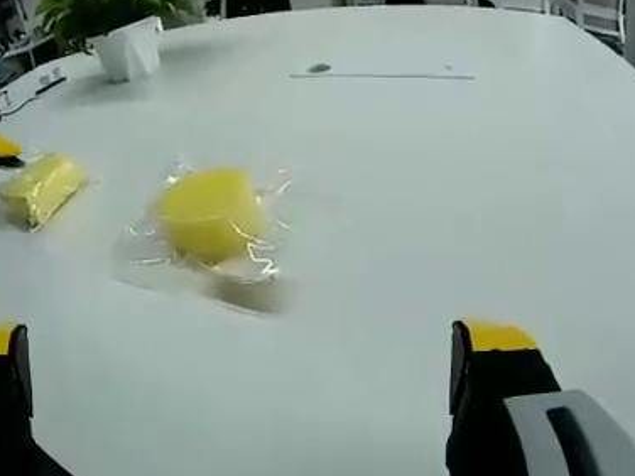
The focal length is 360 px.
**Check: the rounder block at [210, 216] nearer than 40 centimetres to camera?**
yes

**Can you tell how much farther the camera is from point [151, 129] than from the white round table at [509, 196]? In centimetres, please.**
about 16.8 centimetres

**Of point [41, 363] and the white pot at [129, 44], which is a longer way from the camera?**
the white pot at [129, 44]

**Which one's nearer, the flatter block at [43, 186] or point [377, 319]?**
point [377, 319]

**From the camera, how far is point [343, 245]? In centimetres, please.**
about 27.1 centimetres

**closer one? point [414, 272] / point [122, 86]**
point [414, 272]

